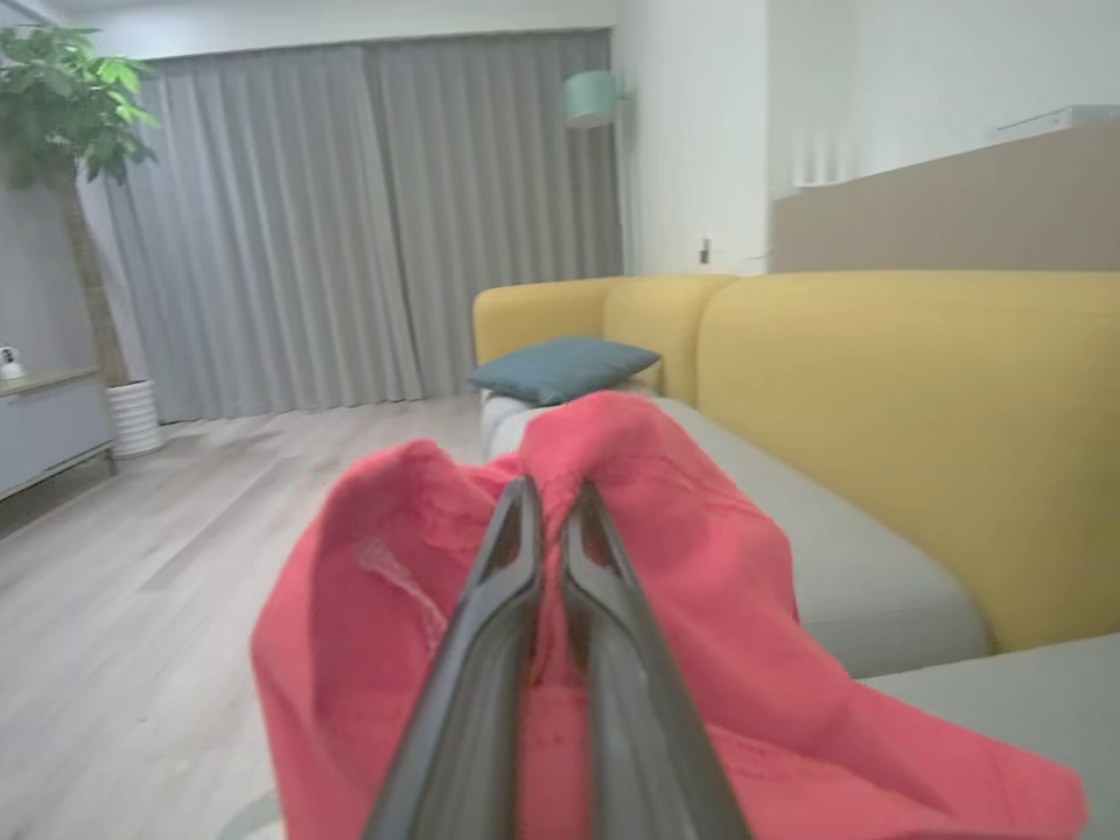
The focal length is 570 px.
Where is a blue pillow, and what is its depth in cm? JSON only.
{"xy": [562, 369], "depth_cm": 172.0}
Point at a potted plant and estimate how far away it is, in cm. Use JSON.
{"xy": [43, 100], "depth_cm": 230.9}
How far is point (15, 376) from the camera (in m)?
2.339
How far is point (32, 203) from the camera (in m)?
2.611
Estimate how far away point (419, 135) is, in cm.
336.8
